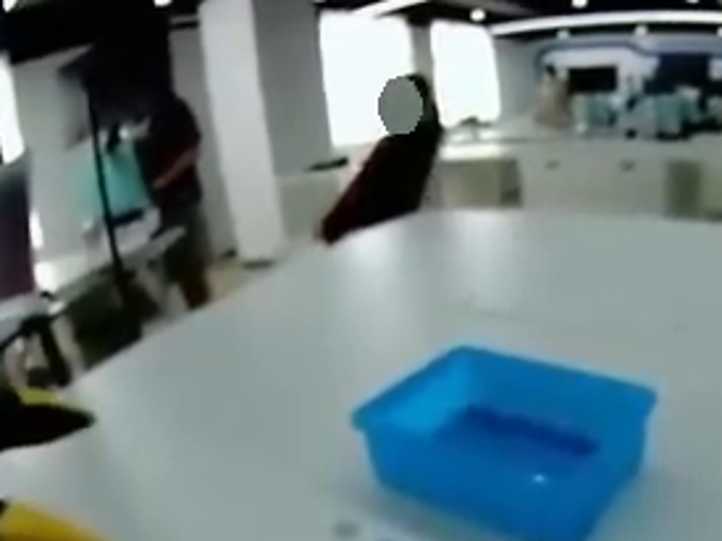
**Question:** How much greater is the camera distance to pixel 258,172 than to pixel 421,311? Use a full sentence.
**Answer:** Subtracting the depth of pixel 421,311 from that of pixel 258,172 gives 348 cm.

**Question:** Which object lies further away from the lens, pixel 691,56 or pixel 450,400? Use a full sentence.
**Answer:** Comparing pixel 691,56 with pixel 450,400, the object at greater depth is pixel 691,56.

**Question:** distance camera pixel 174,479
Use a full sentence.
**Answer:** Relative to the camera, pixel 174,479 sits at a depth of 45 cm.

**Question:** Checking: how far is pixel 234,140 from my camera right now? Use a full sentence.
**Answer:** Measured from the camera, pixel 234,140 is 422 cm away.

**Question:** What distance separates pixel 361,135 from the camera? Use a full sentence.
**Answer:** The camera sees pixel 361,135 at a depth of 500 cm.

